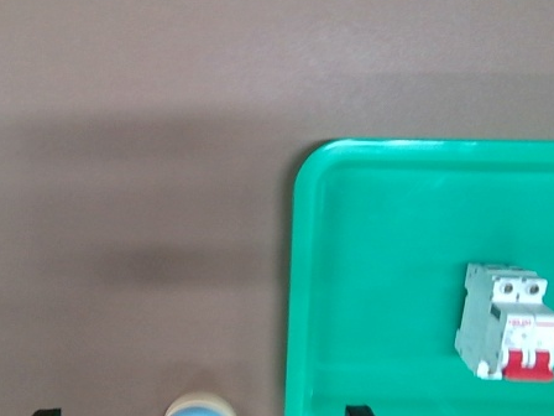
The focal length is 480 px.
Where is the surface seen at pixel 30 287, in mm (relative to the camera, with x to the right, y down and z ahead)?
(-200, 64, 368)

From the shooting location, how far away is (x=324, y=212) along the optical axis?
366 mm

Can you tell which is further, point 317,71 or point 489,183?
point 489,183

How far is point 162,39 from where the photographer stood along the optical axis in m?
0.334

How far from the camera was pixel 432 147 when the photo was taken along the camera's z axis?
1.102 ft

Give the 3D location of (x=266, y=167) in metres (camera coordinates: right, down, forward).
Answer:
(-0.008, -0.029, 0.357)

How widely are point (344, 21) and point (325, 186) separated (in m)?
0.113

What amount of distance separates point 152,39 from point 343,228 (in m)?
0.194

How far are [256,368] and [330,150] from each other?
19.0 cm

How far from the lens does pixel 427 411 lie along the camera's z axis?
405 millimetres

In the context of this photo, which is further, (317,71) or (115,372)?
(115,372)

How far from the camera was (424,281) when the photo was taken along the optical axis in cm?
38.1

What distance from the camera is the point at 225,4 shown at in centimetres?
33.2

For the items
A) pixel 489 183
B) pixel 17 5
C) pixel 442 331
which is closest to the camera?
pixel 17 5

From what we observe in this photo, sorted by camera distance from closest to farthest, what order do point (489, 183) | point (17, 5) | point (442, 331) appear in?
point (17, 5), point (489, 183), point (442, 331)

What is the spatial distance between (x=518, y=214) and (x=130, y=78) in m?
0.303

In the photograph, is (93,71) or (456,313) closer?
(93,71)

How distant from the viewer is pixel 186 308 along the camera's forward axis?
0.378m

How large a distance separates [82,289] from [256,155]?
0.176m

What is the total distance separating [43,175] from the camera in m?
0.350

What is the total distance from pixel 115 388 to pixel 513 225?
346 millimetres

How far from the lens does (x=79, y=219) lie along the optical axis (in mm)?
358

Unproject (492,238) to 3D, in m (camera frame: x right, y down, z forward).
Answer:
(0.163, 0.024, 0.376)
